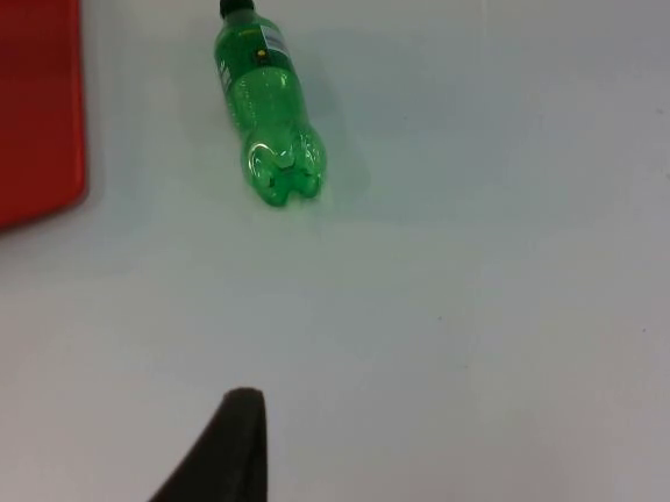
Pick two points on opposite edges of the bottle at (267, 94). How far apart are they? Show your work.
Actual size ≈ 5.8 cm
Edges: (227, 105), (299, 86)
Apparent size = √((299 − 227)² + (105 − 86)²) = 74 px
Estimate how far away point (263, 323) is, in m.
0.454
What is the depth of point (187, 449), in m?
0.402
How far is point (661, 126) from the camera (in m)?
0.557
